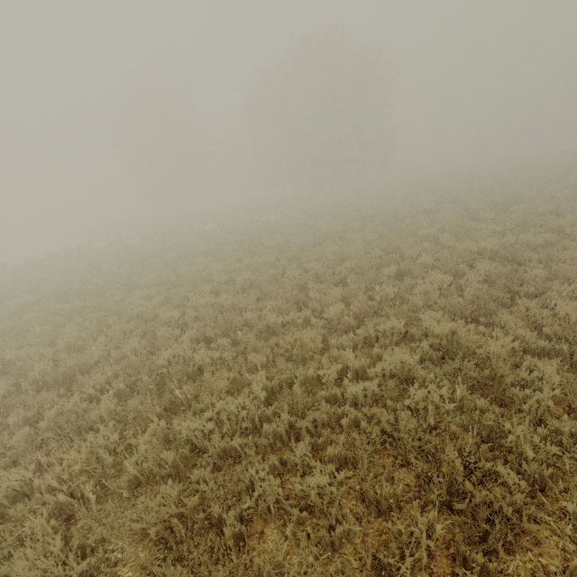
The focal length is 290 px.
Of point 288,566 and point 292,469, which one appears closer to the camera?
point 288,566

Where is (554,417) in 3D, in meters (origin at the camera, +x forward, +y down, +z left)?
(3.57, 1.60, -3.29)

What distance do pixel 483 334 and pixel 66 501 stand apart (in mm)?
6996

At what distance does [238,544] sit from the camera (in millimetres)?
3107

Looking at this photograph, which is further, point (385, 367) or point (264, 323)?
point (264, 323)

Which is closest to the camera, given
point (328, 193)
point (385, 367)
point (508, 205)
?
point (385, 367)

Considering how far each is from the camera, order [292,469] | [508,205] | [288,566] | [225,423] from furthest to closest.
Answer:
[508,205] > [225,423] > [292,469] > [288,566]

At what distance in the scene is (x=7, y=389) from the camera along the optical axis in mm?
6004

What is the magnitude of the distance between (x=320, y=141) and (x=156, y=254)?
3005cm

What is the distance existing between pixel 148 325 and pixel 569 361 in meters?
8.78

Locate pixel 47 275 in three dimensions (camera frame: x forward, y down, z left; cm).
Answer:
(1548, -70, 1294)

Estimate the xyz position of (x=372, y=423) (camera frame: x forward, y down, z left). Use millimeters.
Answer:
(3852, 1799, -1125)

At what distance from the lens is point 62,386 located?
592cm

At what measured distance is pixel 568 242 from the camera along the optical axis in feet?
29.3

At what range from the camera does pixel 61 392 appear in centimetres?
571

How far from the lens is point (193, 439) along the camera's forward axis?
4109 millimetres

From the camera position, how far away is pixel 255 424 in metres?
4.45

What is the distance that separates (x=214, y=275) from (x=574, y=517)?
31.3 feet

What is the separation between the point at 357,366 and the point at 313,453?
1.67 metres

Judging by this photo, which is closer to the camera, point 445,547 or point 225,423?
point 445,547

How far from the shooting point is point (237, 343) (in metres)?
6.79
